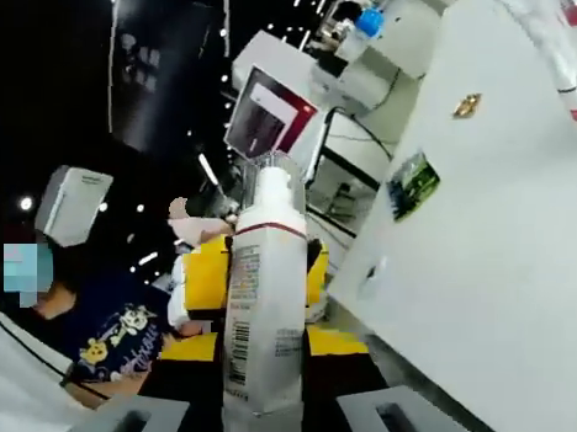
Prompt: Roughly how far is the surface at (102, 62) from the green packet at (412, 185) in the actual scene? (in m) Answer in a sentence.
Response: Measured point to point, the surface at (102, 62) and the green packet at (412, 185) are 2.743 m apart.

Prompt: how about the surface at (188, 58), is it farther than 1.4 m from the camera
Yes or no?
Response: no

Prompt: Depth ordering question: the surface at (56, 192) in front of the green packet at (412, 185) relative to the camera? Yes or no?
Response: no

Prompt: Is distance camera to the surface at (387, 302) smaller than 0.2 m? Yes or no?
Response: no

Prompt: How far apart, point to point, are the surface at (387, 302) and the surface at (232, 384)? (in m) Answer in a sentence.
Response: A straight line from the surface at (387, 302) to the surface at (232, 384) would be 0.325 m long.

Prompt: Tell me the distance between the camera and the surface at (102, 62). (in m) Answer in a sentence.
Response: The distance from the camera to the surface at (102, 62) is 1.700 m.

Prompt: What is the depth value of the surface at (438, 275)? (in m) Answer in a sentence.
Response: Judging by eye, the surface at (438, 275) is 0.294 m from the camera.

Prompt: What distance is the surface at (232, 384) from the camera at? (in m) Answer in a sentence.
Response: The surface at (232, 384) has a depth from the camera of 0.088 m.

